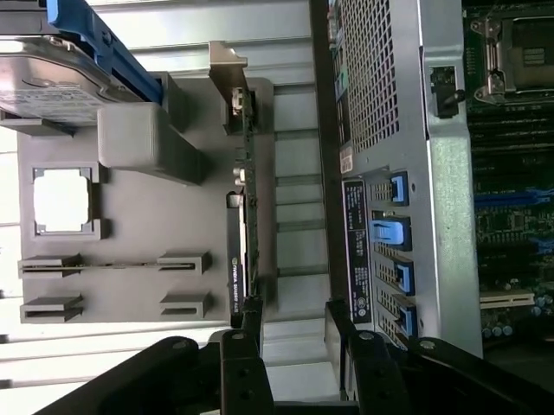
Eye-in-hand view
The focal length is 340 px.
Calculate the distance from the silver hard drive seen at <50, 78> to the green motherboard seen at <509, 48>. Roughly 32.9 cm in a straight line.
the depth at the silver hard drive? The depth is 17.4 cm.
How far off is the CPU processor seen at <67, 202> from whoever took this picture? 27.4 cm, roughly.
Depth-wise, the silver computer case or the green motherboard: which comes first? Looks like the silver computer case.
